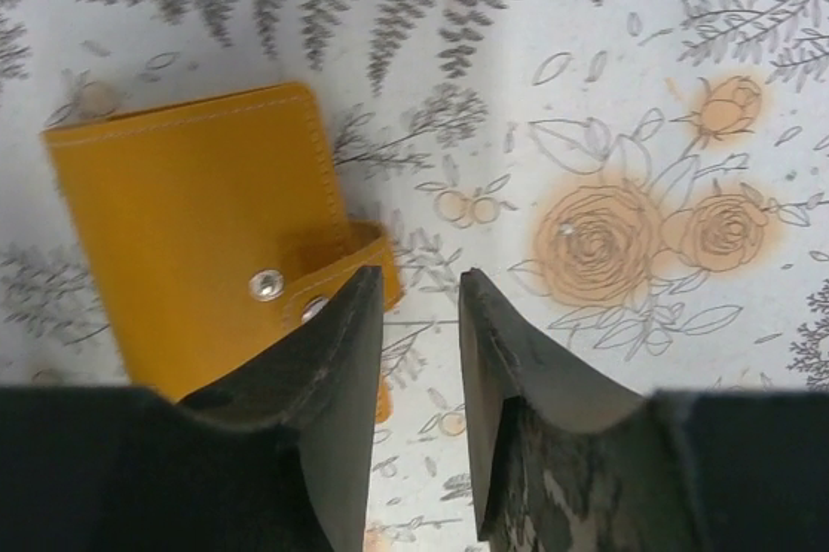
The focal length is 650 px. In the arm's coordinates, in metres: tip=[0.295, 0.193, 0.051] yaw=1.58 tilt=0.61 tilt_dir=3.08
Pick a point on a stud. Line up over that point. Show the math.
Stud: at (266, 282)
Spot straight below the gripper: (413, 221)
Offset right in the image ~ -0.041 m
Offset up in the image ~ -0.010 m
Image right, in the arm's axes = (cos(yaw), sin(yaw)) = (cos(1.58), sin(1.58)) = (-0.009, 1.000)
Image up, in the arm's axes = (-sin(yaw), cos(yaw)) = (-1.000, -0.009)
Move = offset right * image right + offset up * image up = -0.041 * (-0.009, 1.000) + (-0.010) * (-1.000, -0.009) = (0.010, -0.041) m
New position = tip + move = (0.295, 0.193) + (0.010, -0.041) = (0.305, 0.152) m
Distance to move = sqrt(0.010**2 + (-0.041)**2) = 0.042 m
Lined up before the move (within 0.02 m)? 0.042 >= 0.02, so no
